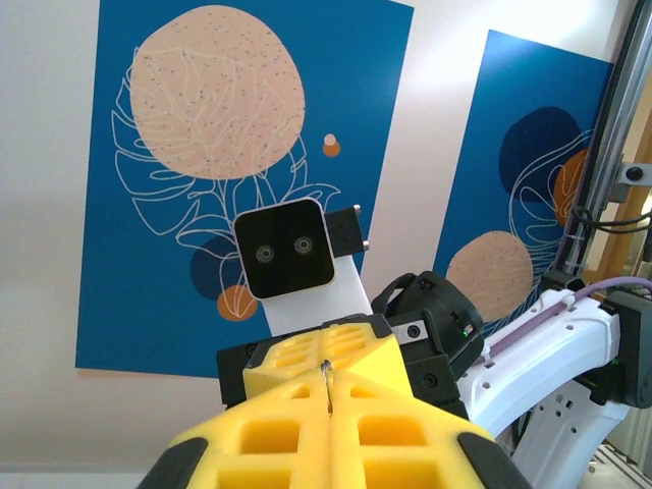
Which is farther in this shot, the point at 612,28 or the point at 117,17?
the point at 612,28

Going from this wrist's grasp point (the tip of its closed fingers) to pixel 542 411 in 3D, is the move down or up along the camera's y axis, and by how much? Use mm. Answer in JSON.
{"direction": "down", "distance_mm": 134}

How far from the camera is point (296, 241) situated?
18.4 centimetres

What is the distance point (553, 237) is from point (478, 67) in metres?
0.33

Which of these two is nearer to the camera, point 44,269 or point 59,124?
point 59,124

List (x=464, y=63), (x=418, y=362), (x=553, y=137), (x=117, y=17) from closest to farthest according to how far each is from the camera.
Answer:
(x=418, y=362)
(x=117, y=17)
(x=464, y=63)
(x=553, y=137)

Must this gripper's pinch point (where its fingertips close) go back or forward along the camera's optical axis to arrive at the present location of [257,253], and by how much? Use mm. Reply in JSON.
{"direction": "forward", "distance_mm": 90}

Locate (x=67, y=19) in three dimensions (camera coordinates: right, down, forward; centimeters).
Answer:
(-33.1, -28.7, 50.8)

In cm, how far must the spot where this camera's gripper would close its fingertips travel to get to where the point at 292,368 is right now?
3.0

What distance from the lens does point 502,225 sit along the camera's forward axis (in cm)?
68.7

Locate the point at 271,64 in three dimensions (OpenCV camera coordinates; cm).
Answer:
(-7.8, -25.4, 56.5)

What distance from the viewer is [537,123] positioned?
0.66 meters

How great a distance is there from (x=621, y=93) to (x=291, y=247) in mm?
718

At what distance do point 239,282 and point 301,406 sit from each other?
22.38 inches

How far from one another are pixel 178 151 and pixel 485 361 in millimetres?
477

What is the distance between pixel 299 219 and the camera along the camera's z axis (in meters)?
0.18

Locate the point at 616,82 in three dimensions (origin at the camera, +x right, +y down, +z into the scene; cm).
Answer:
(47.3, -26.4, 64.6)

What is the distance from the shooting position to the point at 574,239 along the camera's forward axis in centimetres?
69.5

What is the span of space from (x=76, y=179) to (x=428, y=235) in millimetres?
534

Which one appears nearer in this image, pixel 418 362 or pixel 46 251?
pixel 418 362

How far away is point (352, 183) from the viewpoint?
0.62 meters

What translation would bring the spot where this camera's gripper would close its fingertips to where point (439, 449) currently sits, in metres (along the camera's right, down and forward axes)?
(0.015, -0.004, -0.034)

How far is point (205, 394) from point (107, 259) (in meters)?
0.27

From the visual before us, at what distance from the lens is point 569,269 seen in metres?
0.70

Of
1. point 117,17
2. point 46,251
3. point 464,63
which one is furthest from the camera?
point 464,63

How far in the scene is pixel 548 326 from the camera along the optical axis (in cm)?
33.9

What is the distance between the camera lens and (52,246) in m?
0.56
